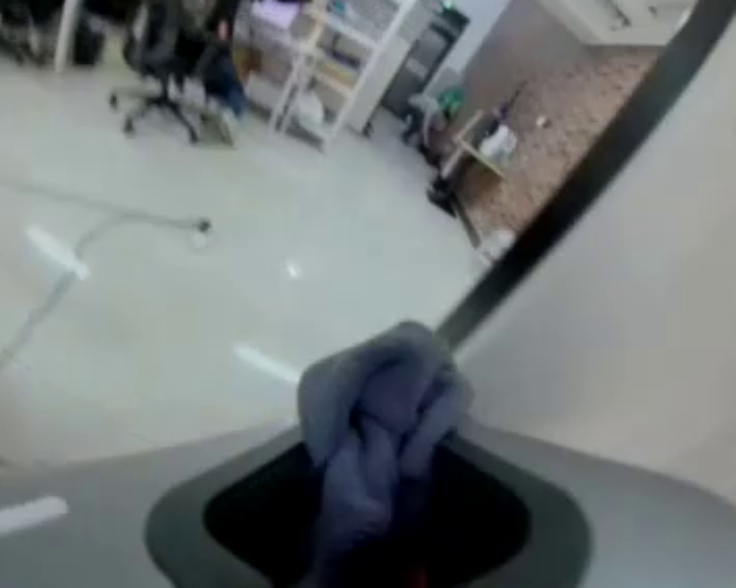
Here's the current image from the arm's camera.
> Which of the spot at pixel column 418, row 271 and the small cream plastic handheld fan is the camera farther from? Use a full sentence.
I can't tell, because I don't see any small cream plastic handheld fan.
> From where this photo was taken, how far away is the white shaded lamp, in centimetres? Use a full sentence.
This image doesn't seem to have a white shaded lamp in it.
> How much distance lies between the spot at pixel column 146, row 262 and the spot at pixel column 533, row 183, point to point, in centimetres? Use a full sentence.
The distance from the spot at pixel column 146, row 262 to the spot at pixel column 533, row 183 is 298cm.
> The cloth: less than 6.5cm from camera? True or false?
False.
